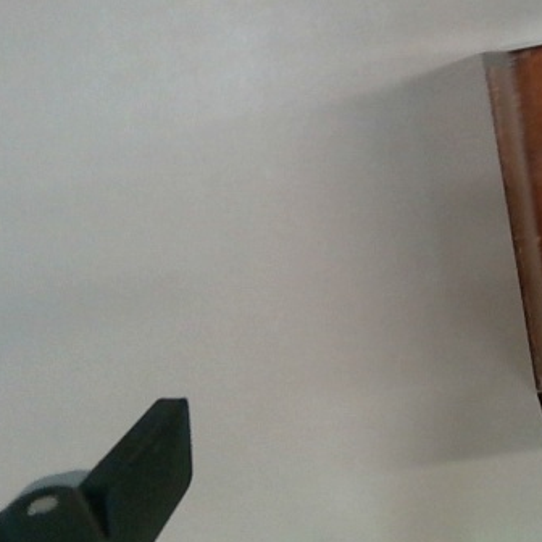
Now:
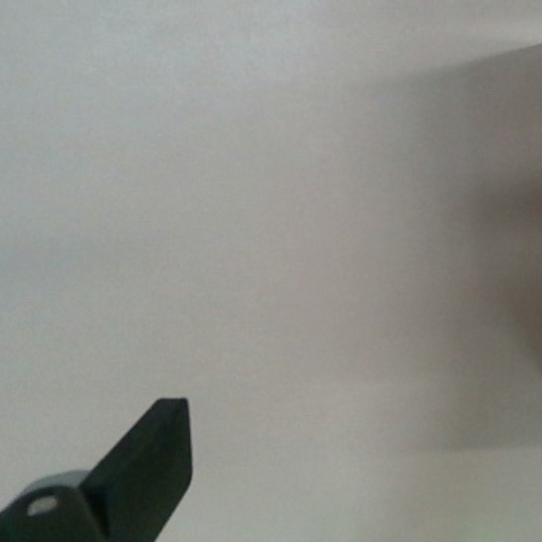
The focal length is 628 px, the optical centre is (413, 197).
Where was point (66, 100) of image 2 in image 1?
[33, 156]
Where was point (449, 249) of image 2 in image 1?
[414, 263]
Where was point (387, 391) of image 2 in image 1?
[372, 408]
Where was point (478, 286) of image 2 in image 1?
[447, 297]
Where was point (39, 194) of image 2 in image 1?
[18, 248]
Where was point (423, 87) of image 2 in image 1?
[369, 108]
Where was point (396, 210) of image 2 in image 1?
[357, 230]
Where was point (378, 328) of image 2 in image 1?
[354, 347]
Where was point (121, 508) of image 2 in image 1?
on the gripper
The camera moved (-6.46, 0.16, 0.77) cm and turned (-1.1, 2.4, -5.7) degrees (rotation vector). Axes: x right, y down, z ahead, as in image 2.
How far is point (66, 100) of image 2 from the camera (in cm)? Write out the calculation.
Same point in image 1: (33, 156)
Lens distortion: small
Without the rotation = (33, 156) rotated by (1.1, -2.4, 5.7) degrees = (2, 103)
Disparity in x = 2 - 66 = -64 px
Pixels from centre = 2 - 413 = -411 px
Depth = (focal length * move right - pixels from centre * move ahead) / disparity = (628 * (-6.46) - (-411) * 0.77) / (-64) = (-4056.88 - (-316.47)) / (-64) = -3740.41 / (-64) = 58.4 cm
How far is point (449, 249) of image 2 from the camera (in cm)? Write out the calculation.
Same point in image 1: (414, 263)
Lens distortion: small
Without the rotation = (414, 263) rotated by (1.1, -2.4, 5.7) degrees = (382, 249)
Disparity in x = 382 - 449 = -67 px
Pixels from centre = 382 - 413 = -31 px
Depth = (focal length * move right - pixels from centre * move ahead) / disparity = (628 * (-6.46) - (-31) * 0.77) / (-67) = (-4056.88 - (-23.87)) / (-67) = -4033.01 / (-67) = 60.2 cm
